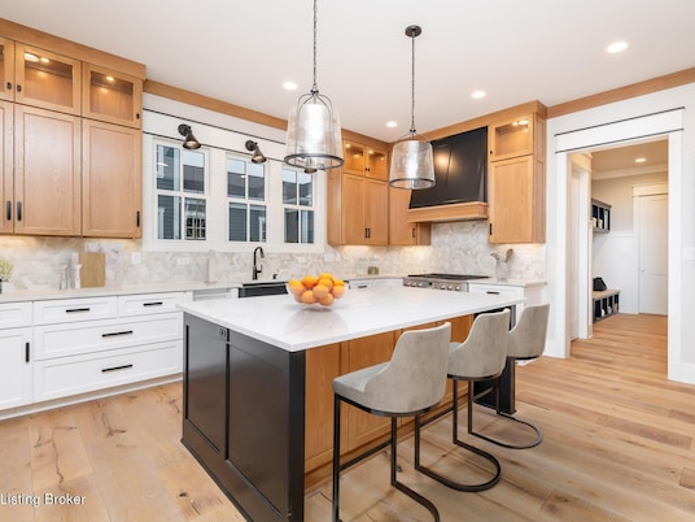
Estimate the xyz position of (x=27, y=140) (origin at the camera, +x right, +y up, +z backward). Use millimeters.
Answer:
(-2459, 927, -3048)

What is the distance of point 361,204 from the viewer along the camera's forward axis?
5.39 meters

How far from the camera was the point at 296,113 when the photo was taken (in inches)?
78.2

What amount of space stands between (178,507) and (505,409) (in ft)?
7.27

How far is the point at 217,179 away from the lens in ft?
14.2

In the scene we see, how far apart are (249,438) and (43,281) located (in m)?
2.77

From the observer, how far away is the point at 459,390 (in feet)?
9.58

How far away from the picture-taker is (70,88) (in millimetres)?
3400

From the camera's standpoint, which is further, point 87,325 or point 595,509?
point 87,325

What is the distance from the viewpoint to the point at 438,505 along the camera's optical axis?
1782mm

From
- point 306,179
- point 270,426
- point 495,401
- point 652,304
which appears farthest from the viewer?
point 652,304

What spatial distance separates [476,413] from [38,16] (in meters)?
4.35

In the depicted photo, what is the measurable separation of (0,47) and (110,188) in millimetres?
1199

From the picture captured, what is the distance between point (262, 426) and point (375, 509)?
687mm

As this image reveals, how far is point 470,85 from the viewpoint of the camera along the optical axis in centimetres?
380

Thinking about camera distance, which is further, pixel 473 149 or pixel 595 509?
pixel 473 149

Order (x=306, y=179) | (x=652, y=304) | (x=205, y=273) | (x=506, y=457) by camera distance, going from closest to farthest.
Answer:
(x=506, y=457)
(x=205, y=273)
(x=306, y=179)
(x=652, y=304)

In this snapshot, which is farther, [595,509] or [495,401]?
[495,401]

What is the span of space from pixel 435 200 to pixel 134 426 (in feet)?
13.6

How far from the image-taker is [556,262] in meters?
4.29

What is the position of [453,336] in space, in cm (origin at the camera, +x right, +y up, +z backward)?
(79, -57, -278)

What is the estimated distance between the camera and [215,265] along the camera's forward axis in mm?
4107

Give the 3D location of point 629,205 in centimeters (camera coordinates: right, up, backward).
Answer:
(560, 109, -721)
